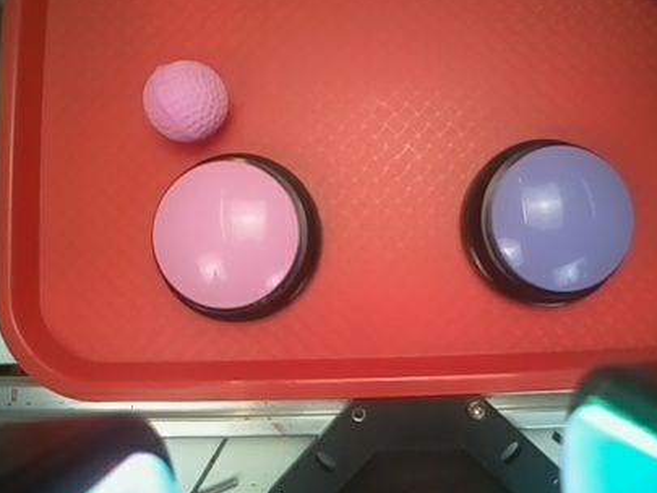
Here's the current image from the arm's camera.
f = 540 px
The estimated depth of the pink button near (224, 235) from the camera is 0.26 m.
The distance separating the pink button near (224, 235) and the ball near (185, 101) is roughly 0.07 m.
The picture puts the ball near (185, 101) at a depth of 0.27 m.
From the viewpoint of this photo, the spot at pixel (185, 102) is 0.27 m away.
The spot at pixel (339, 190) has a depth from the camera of 0.29 m.
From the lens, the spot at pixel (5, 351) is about 0.30 m away.
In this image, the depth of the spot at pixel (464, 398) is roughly 0.26 m.
